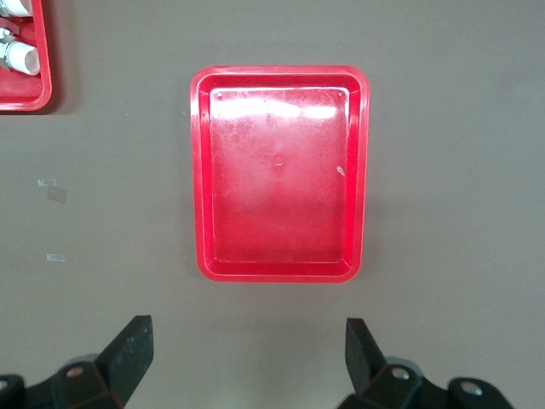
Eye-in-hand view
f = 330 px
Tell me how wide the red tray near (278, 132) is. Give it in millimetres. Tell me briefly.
From the image, the width of the red tray near (278, 132) is estimated at 262 mm.
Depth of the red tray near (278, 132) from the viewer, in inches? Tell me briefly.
The distance between the lens and the red tray near (278, 132) is 20.5 in.
